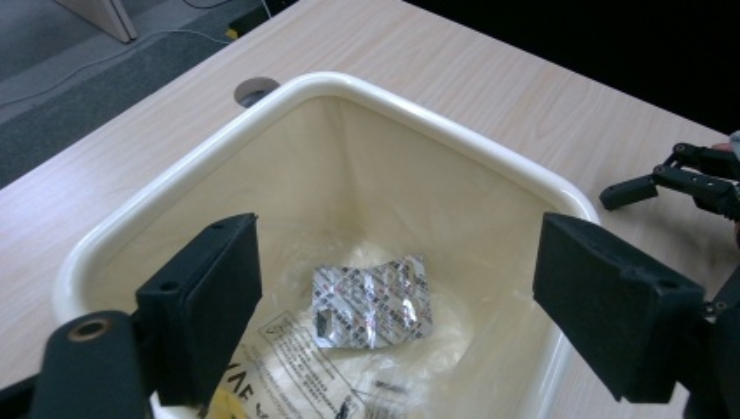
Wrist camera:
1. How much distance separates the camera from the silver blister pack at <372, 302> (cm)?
25.8
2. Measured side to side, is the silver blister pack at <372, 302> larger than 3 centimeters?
Yes.
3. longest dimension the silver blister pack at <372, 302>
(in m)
0.078
